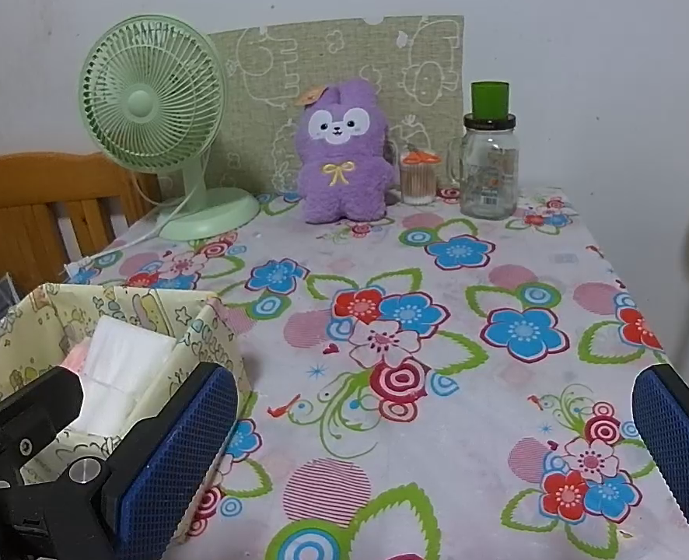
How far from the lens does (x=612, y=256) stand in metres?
0.80

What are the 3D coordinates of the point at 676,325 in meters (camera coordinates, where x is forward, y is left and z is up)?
(0.853, -0.708, -0.117)

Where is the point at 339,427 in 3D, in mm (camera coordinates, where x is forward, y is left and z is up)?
(358, 7, -113)

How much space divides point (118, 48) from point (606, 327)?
67.0 cm

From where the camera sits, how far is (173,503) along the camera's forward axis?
3.31 inches

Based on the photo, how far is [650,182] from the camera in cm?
72.1

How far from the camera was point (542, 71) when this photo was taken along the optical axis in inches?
26.31

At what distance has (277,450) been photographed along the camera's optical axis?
0.34 m

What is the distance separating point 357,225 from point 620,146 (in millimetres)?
476

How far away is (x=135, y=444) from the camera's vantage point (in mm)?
84

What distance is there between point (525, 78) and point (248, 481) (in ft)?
2.27

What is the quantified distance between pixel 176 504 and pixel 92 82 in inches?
25.62

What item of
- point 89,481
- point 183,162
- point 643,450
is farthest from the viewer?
point 183,162

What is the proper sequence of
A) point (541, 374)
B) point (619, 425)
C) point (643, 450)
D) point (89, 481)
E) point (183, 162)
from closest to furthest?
1. point (89, 481)
2. point (643, 450)
3. point (619, 425)
4. point (541, 374)
5. point (183, 162)

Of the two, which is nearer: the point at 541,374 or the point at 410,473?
the point at 410,473

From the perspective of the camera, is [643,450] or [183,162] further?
[183,162]

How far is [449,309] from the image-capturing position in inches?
18.73

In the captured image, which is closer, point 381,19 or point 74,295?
point 74,295

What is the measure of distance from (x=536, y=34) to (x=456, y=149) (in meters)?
0.24

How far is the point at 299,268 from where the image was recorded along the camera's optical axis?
588 mm

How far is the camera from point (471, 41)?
66.8 centimetres

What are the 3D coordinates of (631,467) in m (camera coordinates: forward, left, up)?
(0.272, -0.191, -0.137)

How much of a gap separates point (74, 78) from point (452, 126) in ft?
2.46
